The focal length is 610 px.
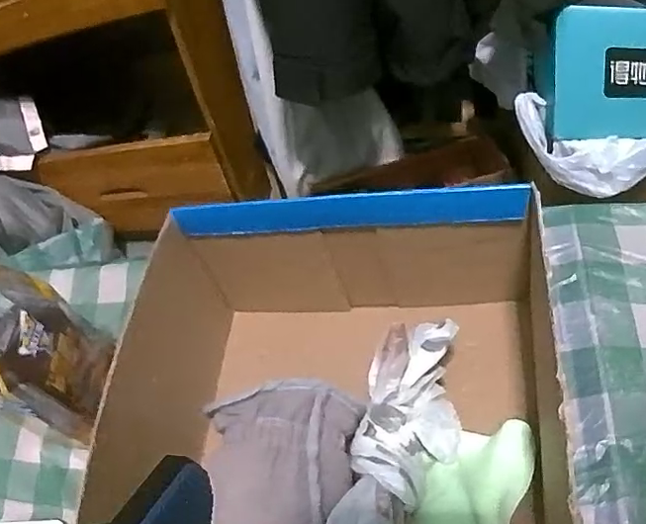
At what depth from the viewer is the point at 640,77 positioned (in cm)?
50.4

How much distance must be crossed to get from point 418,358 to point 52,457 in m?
0.30

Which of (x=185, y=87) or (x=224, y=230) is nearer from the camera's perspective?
(x=224, y=230)

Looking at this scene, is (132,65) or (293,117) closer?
(293,117)

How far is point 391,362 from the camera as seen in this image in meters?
0.35

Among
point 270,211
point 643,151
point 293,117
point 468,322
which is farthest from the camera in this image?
point 293,117

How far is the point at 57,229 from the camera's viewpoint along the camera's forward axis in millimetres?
908

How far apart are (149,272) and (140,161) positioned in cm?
60.0

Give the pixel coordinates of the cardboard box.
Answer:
(543, 369)

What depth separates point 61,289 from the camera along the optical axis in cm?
50.5

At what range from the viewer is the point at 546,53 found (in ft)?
1.78

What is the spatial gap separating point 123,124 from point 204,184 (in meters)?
0.29

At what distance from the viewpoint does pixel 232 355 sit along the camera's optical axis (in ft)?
1.40

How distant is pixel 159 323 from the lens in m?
0.36

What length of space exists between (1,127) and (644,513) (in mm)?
1017

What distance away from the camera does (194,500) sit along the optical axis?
105mm

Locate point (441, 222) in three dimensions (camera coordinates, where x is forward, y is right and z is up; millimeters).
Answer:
(343, 68, 23)

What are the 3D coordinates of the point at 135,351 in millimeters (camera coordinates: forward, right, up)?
(330, -108, -49)
